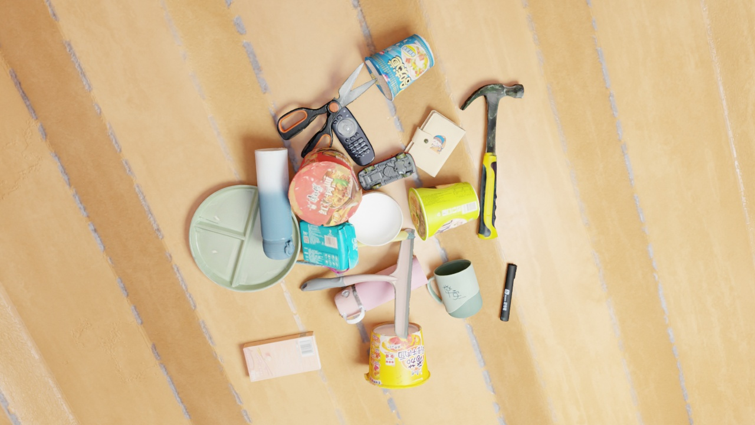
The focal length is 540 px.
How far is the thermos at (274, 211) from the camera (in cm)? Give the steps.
Opposite edges: (270, 148), (279, 260)
Physical size parallel to the image plane ≈ 22.2 cm
Size in the image = √((279 − 270)² + (260 − 148)²) = 112 px
Distance from the camera = focal length × physical size / size in the image = 540 × 22.2 / 112 = 107.0 cm
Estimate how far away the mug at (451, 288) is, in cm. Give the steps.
Opposite edges: (455, 259), (455, 318)
Physical size parallel to the image plane ≈ 12.5 cm
Size in the image = 318 − 259 = 59 px
Distance from the camera = focal length × physical size / size in the image = 540 × 12.5 / 59 = 114.4 cm
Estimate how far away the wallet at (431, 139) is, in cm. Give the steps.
Opposite edges: (449, 119), (416, 166)
Physical size parallel to the image plane ≈ 11.7 cm
Size in the image = √((449 − 416)² + (166 − 119)²) = 57 px
Distance from the camera = focal length × physical size / size in the image = 540 × 11.7 / 57 = 110.8 cm
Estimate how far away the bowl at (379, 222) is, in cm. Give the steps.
Opposite edges: (348, 220), (403, 220)
Physical size parallel to the image plane ≈ 11.4 cm
Size in the image = 403 − 348 = 55 px
Distance from the camera = focal length × physical size / size in the image = 540 × 11.4 / 55 = 111.9 cm
